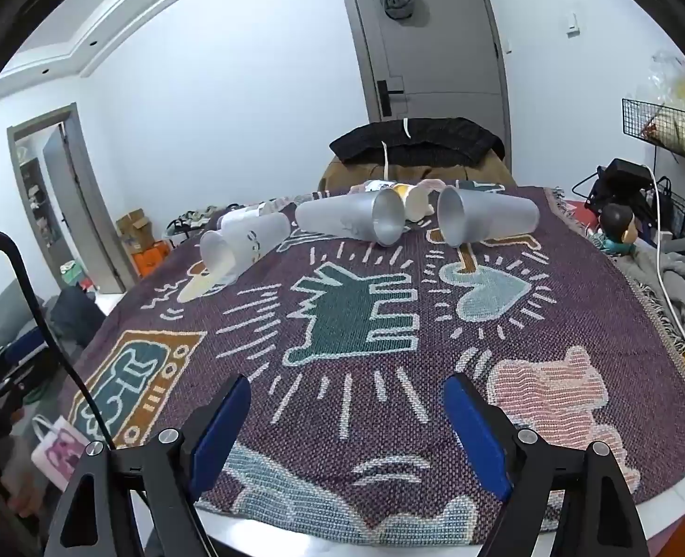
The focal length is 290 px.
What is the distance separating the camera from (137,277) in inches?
94.26

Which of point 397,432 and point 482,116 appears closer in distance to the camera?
point 397,432

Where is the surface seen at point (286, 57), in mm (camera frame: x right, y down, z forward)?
(-353, -1401, 1402)

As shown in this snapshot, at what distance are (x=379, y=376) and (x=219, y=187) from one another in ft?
6.99

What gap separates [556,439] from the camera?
0.14m

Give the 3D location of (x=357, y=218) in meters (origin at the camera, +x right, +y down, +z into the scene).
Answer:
(0.021, -0.084, 0.401)

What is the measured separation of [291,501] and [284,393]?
0.321 ft

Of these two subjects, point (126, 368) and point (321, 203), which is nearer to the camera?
point (126, 368)

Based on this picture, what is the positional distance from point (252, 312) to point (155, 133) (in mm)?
2323

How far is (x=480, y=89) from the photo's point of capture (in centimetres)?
133.3

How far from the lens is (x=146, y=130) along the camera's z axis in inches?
67.85

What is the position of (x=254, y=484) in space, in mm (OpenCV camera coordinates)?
(-64, 144, 159)

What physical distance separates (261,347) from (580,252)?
0.45 metres

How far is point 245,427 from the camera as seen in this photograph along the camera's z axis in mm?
204

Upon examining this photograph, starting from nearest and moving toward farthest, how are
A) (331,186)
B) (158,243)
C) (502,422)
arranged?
(502,422), (331,186), (158,243)

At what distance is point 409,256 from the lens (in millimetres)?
388

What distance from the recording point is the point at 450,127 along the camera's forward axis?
667mm

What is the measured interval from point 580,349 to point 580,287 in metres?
0.11

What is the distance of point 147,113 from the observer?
1640mm

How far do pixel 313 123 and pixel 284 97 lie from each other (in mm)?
269

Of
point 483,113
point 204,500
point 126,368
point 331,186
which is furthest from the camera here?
point 483,113

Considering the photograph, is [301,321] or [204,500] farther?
[301,321]

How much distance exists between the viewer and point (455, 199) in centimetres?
35.8
